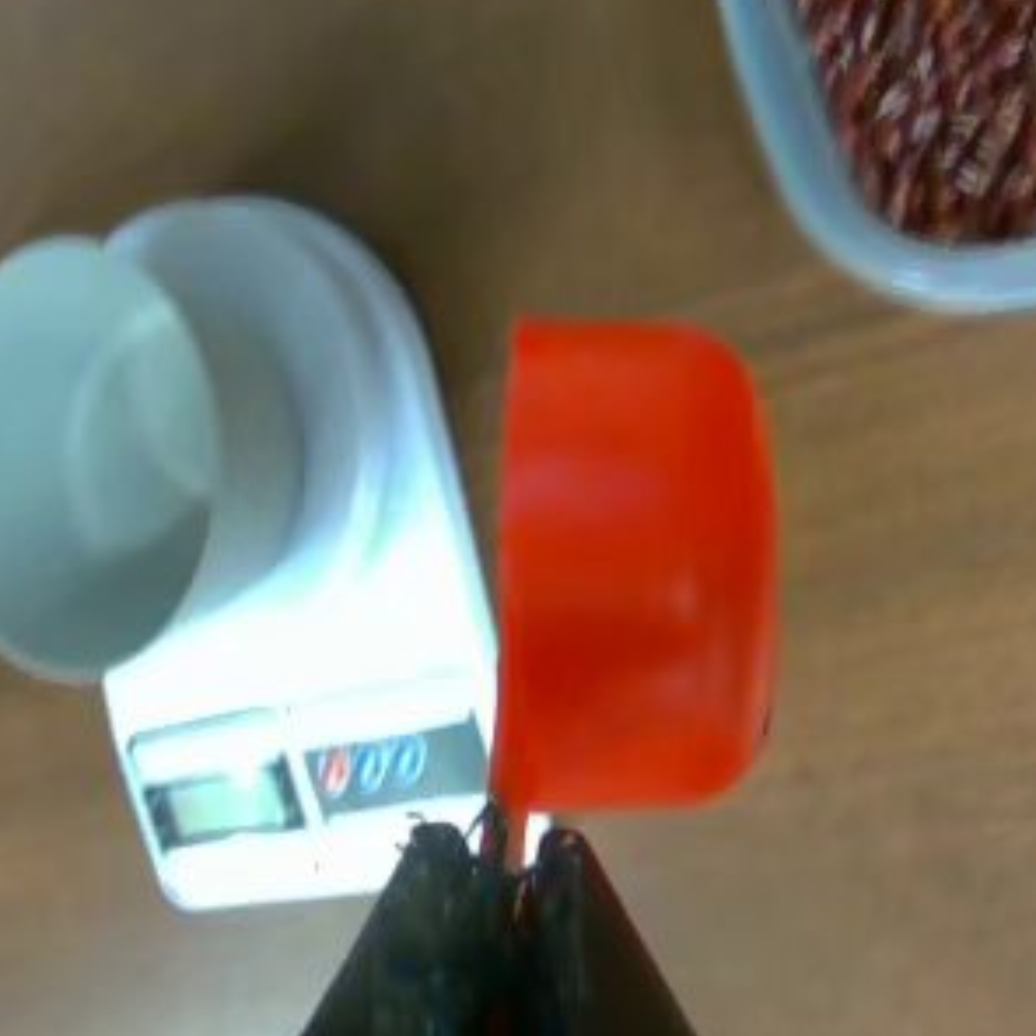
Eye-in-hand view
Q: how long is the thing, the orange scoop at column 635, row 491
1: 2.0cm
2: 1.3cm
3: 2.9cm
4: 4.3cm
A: 4
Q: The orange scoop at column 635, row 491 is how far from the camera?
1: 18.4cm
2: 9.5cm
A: 2
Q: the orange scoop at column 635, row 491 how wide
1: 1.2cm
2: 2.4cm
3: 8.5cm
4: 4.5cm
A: 2
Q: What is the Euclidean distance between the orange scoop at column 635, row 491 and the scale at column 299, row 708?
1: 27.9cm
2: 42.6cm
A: 1
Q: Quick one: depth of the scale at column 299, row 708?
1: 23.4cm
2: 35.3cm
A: 2
